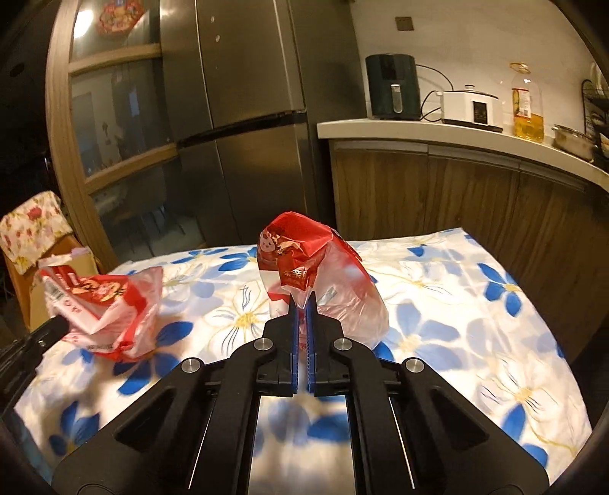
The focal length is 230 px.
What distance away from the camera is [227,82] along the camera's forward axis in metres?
0.616

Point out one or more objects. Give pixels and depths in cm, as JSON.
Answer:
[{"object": "cloth", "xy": [476, 324], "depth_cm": 17.9}, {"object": "air fryer", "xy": [394, 86], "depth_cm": 70.2}, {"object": "wooden counter", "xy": [457, 133], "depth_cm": 46.6}]

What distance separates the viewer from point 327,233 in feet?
0.507

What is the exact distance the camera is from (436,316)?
0.200m

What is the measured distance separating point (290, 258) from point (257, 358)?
0.078 meters

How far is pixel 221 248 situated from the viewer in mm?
412

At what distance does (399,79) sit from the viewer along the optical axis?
70.9cm

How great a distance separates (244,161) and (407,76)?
2.483 feet

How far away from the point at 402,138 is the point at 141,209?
1.161m

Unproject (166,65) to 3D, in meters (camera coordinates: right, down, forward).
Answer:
(-0.637, -0.835, 0.708)

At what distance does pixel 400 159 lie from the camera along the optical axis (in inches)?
24.17

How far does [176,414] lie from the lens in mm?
45

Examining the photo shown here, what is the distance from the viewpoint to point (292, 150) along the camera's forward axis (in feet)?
2.127

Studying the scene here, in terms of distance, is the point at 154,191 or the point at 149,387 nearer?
the point at 149,387

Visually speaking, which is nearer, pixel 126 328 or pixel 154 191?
pixel 126 328

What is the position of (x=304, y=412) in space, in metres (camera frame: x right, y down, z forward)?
(0.002, 0.121, 0.132)

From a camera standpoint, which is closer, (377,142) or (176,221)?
(377,142)

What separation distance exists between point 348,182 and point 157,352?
71.4cm
